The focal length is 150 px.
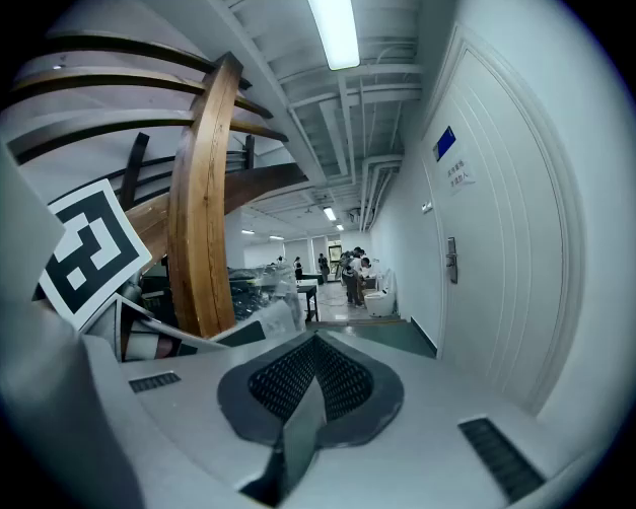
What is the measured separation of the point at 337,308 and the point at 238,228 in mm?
2931

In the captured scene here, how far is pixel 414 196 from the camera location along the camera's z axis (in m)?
1.527

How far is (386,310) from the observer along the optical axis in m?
2.952

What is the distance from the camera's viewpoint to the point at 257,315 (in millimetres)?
196

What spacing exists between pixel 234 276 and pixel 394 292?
3011 mm

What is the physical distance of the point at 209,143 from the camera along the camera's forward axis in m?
0.420

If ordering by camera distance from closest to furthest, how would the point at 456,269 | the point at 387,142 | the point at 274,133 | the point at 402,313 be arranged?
the point at 456,269 → the point at 274,133 → the point at 387,142 → the point at 402,313

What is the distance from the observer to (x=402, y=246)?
2.315m

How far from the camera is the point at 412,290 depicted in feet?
6.438

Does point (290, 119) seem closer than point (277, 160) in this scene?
Yes

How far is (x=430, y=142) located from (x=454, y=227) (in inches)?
27.92

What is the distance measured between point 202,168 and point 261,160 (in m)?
3.567

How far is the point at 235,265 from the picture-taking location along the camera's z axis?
2345 millimetres

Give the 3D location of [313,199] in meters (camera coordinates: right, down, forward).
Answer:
(-0.094, -1.307, 3.498)

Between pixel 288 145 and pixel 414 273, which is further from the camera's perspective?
pixel 414 273

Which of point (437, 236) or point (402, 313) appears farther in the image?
point (402, 313)

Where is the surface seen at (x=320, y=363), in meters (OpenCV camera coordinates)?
(0.002, 0.076, 0.093)

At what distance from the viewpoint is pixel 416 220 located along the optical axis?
1.600 m

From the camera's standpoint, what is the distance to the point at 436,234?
1.157 metres

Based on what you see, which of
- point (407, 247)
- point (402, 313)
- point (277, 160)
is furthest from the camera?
point (277, 160)

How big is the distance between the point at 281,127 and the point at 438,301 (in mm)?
2196

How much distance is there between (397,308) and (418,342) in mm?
1532

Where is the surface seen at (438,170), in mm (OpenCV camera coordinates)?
(929, -647, 917)
